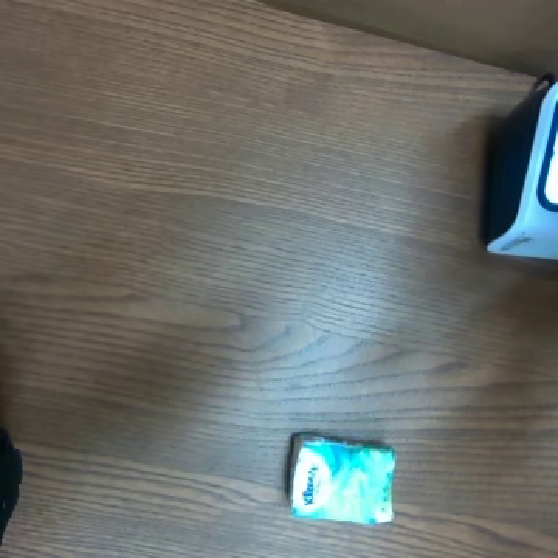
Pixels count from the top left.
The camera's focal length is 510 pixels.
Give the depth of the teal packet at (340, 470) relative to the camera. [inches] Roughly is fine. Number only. 14
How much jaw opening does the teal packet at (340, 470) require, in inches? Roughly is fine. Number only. 3
